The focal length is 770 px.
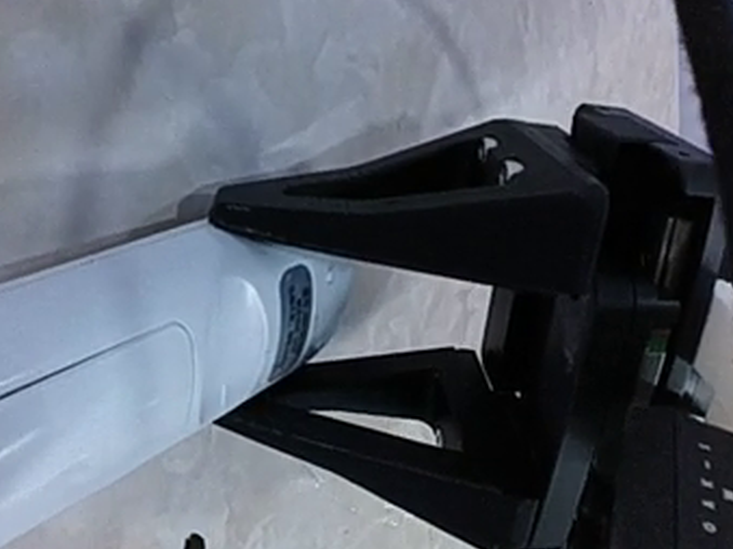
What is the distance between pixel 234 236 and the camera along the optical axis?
0.156 meters

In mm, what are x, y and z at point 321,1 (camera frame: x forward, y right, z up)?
(197, -12, 74)

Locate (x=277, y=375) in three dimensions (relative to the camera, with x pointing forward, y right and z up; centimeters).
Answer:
(17.2, -2.0, -2.3)

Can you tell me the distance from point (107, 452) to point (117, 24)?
0.085 m

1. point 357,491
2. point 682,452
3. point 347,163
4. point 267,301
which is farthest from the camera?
point 357,491

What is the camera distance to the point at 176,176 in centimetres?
16.6

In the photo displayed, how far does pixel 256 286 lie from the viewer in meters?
0.158

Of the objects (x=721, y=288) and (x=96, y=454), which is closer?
(x=96, y=454)

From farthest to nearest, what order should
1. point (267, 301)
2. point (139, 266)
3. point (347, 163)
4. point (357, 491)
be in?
point (357, 491)
point (347, 163)
point (267, 301)
point (139, 266)

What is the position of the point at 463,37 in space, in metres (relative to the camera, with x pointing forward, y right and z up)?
(0.265, 0.036, 0.085)

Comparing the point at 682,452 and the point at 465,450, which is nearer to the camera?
the point at 682,452

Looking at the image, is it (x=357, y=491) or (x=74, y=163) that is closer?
(x=74, y=163)

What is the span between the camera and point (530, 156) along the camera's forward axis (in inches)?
6.17

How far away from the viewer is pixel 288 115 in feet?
0.637

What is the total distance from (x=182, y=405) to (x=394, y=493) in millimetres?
55

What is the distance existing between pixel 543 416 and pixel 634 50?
36.1 cm

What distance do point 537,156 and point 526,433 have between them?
0.065 m

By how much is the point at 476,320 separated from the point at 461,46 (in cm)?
11.0

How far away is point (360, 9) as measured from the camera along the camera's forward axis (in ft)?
0.695

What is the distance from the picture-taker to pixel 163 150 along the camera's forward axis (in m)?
0.162

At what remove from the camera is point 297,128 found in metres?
0.198

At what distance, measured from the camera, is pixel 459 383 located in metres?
0.198

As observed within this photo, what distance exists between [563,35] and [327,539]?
250 mm
